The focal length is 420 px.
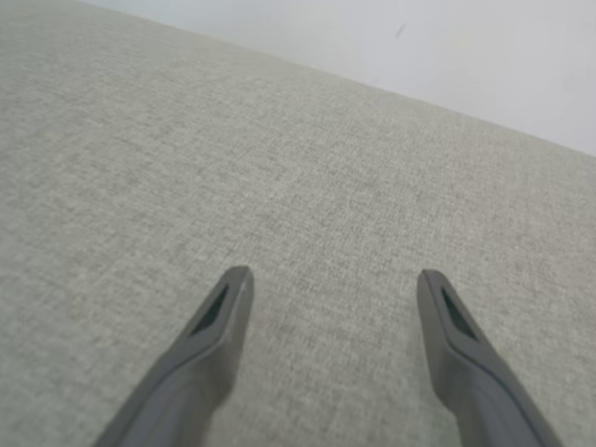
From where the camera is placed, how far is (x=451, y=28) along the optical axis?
1.303 feet

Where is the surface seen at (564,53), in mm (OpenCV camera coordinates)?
(251, -160, 367)

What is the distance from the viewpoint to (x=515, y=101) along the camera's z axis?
1.349 feet

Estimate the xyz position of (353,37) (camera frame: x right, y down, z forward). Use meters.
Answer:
(0.059, -0.200, 0.443)

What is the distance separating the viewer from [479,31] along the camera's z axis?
1.274 feet

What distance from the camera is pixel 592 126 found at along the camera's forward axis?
393mm

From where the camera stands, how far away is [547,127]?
413 millimetres

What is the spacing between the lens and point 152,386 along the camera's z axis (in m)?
0.08

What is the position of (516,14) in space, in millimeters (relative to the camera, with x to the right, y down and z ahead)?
(202, -194, 366)

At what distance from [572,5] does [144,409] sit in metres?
0.44

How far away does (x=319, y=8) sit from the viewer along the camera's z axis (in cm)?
44.1

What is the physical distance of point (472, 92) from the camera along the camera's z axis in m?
0.42

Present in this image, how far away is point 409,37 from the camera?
42.0 cm
